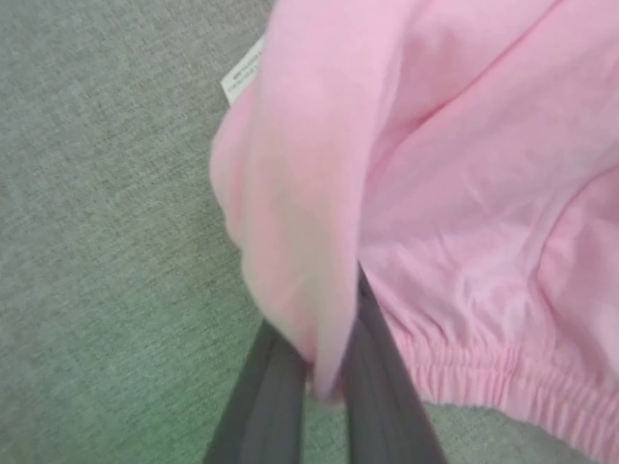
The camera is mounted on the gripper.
Q1. Pixel x=518, y=413 — depth, in cm? Number only.
A1. 10

Q2. Find the distance between pixel x=121, y=407 and pixel x=104, y=342. [cm] Number only.
A2. 2

Q3. the depth at pixel x=156, y=349, in cm? Number only.
A3. 9

Q4. I'd like the distance from the camera to pixel x=104, y=342. [cm] Number only.
A4. 9

Q5. If I'm looking through this camera, how far away is pixel x=121, y=407, in cm? Number only.
A5. 9

Q6. What's the z-distance of pixel x=39, y=442 from the camera, in cm? Number only.
A6. 9

Q7. is pixel x=119, y=95 closer than 7 centimeters to the camera
A7. No.

Q8. What's the depth of pixel x=516, y=275 in this frame, in cm? Number only.
A8. 11

